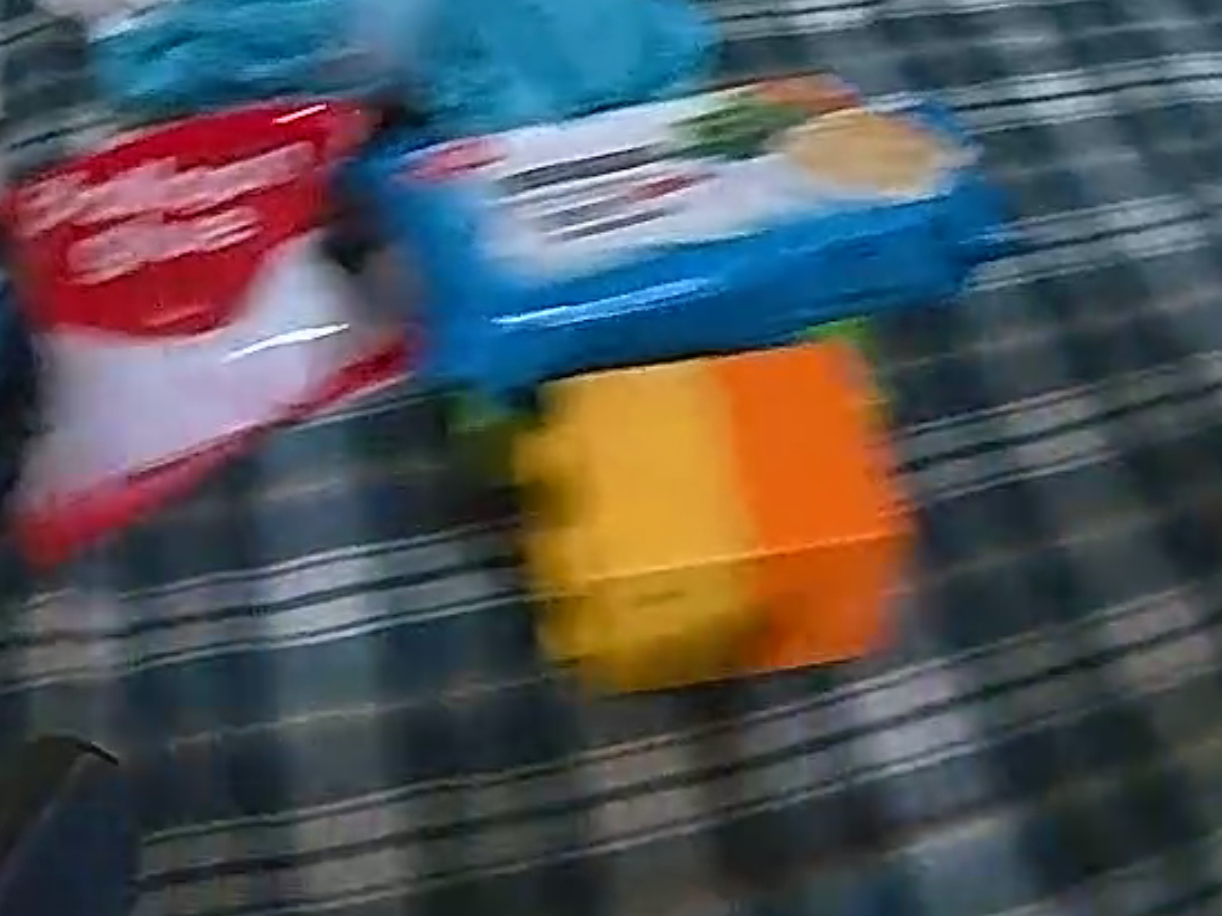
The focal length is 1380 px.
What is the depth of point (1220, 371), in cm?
22.2
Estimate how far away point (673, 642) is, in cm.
17.3
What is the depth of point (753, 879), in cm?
16.4
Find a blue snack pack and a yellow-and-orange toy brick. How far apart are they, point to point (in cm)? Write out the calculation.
Blue snack pack: at (718, 222), depth ≈ 18.7 cm
Yellow-and-orange toy brick: at (718, 514), depth ≈ 16.5 cm
Offset across the image ≈ 3.7 cm
Depth offset = 18.7 − 16.5 = 2.2 cm
Straight-line distance = √(offset across the image² + depth offset²) = √(3.7² + 2.2²) = 4.3 cm
